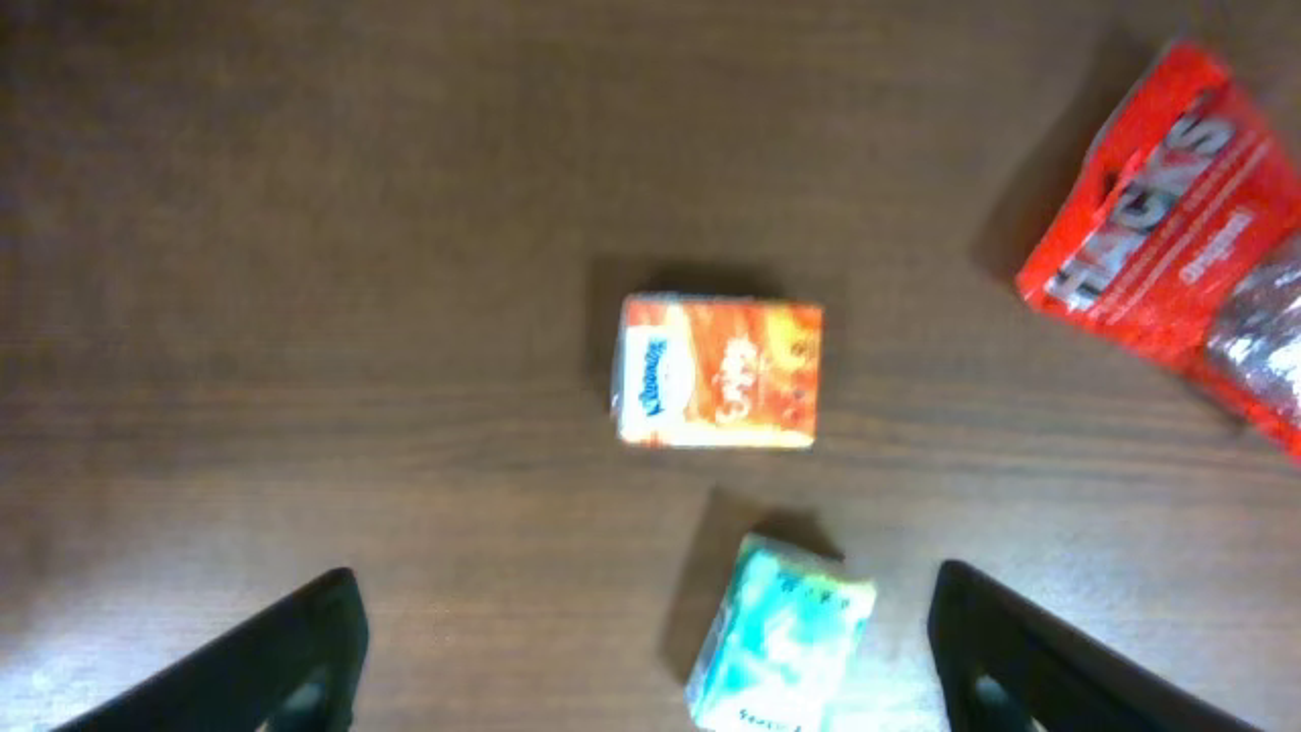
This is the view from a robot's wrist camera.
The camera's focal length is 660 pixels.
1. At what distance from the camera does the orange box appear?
Approximately 24.6 centimetres.
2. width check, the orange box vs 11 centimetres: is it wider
No.
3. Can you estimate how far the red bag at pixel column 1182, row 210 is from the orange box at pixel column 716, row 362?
Approximately 19.4 centimetres.
